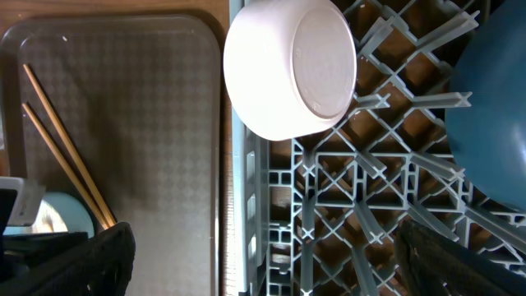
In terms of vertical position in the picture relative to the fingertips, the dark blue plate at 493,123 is further up.
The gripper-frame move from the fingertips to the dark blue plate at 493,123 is 162 millimetres right, 9 millimetres up and 104 millimetres forward.
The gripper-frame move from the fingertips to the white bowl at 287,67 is 16 millimetres right, 47 millimetres up and 105 millimetres forward.
